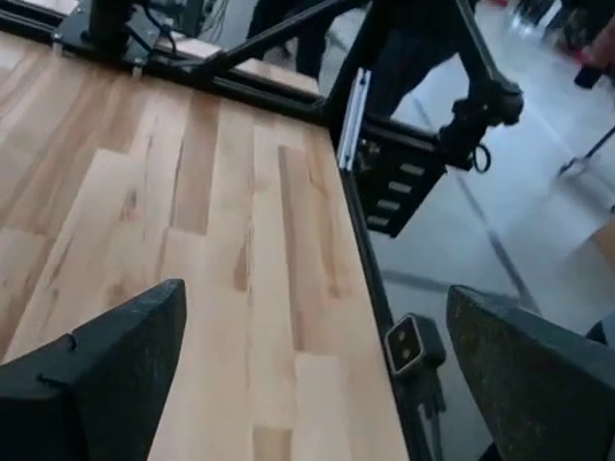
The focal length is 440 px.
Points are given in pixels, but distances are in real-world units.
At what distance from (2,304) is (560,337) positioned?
36.5cm

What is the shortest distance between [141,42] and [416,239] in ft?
6.012

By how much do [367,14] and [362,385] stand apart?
1.643 ft

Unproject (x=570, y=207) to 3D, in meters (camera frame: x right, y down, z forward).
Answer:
(1.955, -0.175, 3.323)

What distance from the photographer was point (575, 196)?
3.511 meters

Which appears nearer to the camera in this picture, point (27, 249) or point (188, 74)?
point (27, 249)

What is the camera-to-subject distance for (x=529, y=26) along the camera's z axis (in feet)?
16.648

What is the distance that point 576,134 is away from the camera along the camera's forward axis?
14.834 feet

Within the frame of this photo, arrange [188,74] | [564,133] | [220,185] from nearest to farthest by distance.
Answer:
[220,185], [188,74], [564,133]

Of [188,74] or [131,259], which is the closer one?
[131,259]

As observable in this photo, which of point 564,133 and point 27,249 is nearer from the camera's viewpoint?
point 27,249

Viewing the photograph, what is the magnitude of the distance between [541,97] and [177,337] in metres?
5.964

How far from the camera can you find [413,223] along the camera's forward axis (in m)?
2.333

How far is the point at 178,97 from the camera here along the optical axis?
62.2 centimetres

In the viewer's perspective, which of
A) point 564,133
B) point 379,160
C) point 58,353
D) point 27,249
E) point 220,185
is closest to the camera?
point 58,353

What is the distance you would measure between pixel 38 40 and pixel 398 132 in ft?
1.911

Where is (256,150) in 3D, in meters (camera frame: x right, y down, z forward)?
(-0.071, -0.110, 0.598)

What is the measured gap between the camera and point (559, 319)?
222.6 cm

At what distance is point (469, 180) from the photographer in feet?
9.839

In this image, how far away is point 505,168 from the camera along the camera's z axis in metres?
3.411

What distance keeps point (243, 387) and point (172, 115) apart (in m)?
0.390

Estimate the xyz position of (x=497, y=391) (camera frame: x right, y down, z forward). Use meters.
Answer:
(0.037, 0.032, 0.087)

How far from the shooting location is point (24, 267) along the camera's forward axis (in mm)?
342
